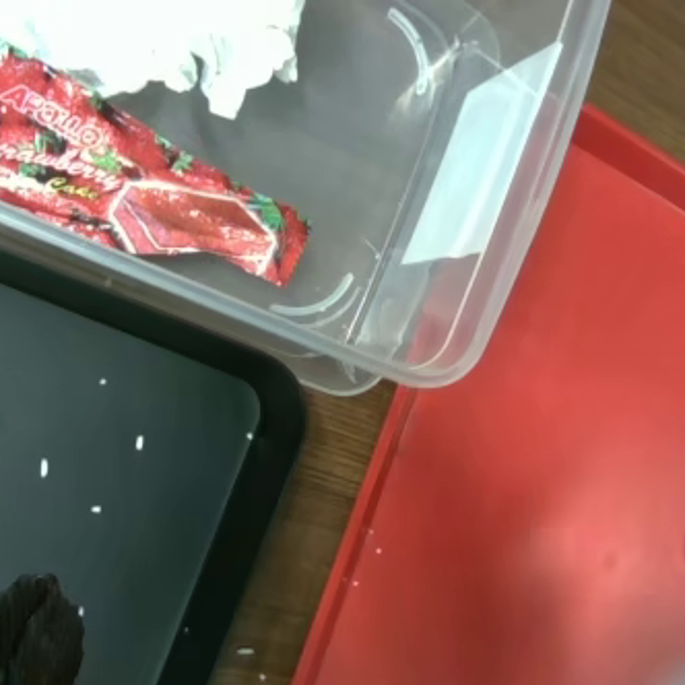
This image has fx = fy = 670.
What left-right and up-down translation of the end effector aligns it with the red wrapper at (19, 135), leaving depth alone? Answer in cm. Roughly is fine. You'd go 13 cm left and 4 cm up.
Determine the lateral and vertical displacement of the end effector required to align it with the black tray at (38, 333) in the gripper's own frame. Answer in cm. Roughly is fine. Go 13 cm left and 2 cm down.
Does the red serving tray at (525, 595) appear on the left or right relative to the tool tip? I'd say right.
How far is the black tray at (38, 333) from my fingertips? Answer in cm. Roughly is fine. Distance is 21 cm.
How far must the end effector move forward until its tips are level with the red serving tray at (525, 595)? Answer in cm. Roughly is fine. Roughly 18 cm ahead of the tips.
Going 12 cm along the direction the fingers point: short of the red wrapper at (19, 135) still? yes
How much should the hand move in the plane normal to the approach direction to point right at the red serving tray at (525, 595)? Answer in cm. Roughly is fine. Go 6 cm right and 17 cm down.
